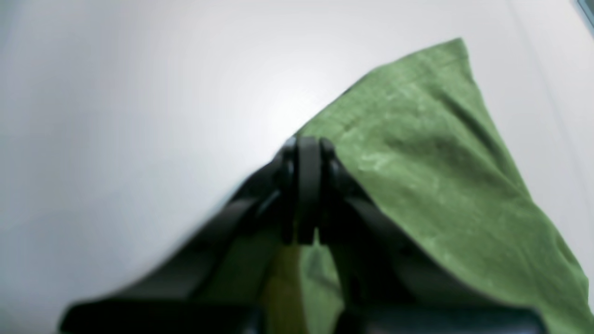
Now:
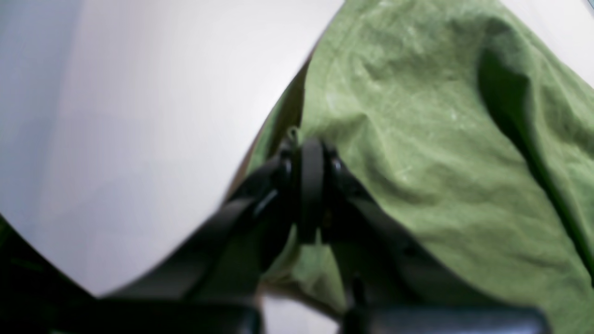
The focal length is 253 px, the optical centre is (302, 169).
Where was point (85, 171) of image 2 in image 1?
out of view
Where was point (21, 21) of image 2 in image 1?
out of view
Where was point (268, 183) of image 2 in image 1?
on the gripper
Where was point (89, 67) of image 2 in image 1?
out of view
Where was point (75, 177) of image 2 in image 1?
out of view
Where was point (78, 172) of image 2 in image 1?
out of view
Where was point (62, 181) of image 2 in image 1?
out of view
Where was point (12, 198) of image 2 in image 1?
out of view
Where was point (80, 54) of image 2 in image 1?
out of view
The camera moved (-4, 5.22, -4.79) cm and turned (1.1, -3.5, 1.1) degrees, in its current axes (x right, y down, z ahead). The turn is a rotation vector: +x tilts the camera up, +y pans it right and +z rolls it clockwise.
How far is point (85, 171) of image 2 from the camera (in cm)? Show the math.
Match in image 1: out of view, so can't triangulate
Estimated depth ≈ 12.8 cm
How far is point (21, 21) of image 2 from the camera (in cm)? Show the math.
Match in image 1: out of view, so can't triangulate
Estimated depth ≈ 13.2 cm
